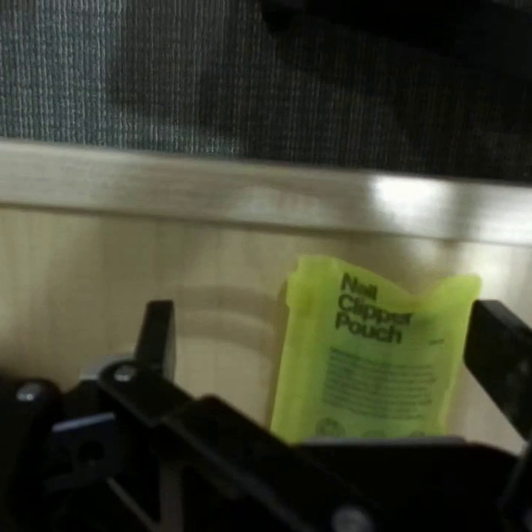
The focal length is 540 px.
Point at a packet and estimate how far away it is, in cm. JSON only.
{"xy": [375, 337], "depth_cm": 16.3}
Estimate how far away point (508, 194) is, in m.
0.164
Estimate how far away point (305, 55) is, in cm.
78.8
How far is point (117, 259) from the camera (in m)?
0.173
